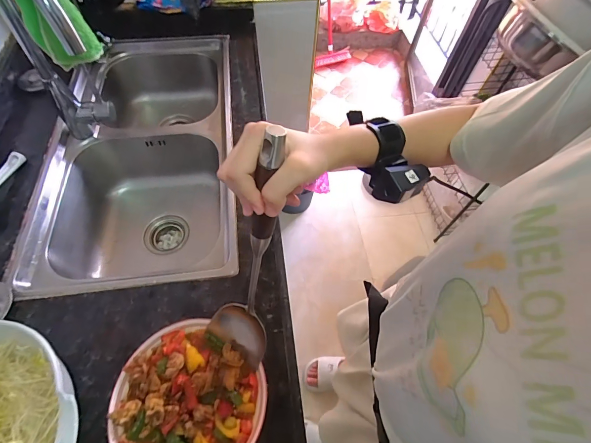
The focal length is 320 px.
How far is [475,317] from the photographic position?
0.746ft

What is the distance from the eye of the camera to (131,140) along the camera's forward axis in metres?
0.75

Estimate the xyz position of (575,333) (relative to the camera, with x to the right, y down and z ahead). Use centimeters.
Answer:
(14.6, 5.8, 17.2)

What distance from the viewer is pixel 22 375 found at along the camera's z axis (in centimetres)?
43.5

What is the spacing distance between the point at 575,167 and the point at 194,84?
0.99 meters

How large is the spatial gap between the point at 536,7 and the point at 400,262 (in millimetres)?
915

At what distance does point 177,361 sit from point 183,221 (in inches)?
18.22

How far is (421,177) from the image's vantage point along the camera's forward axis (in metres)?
0.34

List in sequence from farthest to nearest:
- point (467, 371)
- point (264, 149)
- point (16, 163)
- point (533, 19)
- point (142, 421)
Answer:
point (533, 19)
point (16, 163)
point (142, 421)
point (264, 149)
point (467, 371)

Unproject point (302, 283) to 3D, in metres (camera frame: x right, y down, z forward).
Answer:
(0.030, 0.257, 1.376)

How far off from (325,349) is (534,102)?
3.721ft

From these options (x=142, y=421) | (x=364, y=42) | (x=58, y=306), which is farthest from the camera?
(x=364, y=42)

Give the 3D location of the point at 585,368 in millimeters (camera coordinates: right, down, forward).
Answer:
(143, 72, 163)

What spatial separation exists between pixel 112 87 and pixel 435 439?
107.1 centimetres

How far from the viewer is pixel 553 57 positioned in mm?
909

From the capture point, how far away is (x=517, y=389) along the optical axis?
18.5cm

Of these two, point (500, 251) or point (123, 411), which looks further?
point (123, 411)

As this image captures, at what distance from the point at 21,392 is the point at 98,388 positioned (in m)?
0.09

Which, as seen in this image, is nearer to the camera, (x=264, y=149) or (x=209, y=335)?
(x=264, y=149)

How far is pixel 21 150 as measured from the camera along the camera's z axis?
0.69 m

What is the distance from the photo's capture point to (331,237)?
144.6cm

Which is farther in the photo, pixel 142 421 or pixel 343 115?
pixel 343 115

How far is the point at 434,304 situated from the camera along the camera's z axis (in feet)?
0.97
